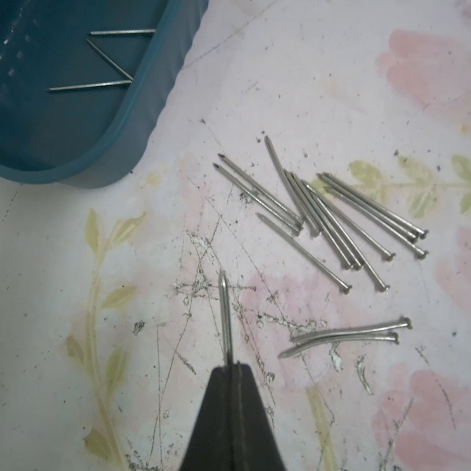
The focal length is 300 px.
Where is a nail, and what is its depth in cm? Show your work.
Location: (341, 283)
Endpoints: (261, 213), (349, 291)
Size in the image = sqrt((349 - 261)^2 + (291 - 213)^2) = 118 px
Real size: about 7.4 cm
Depth = focal length * real size / size in the image = 300 * 7.4 / 118 = 18.8 cm
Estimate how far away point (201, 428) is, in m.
0.070
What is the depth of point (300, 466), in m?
0.184
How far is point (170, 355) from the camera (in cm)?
19.8
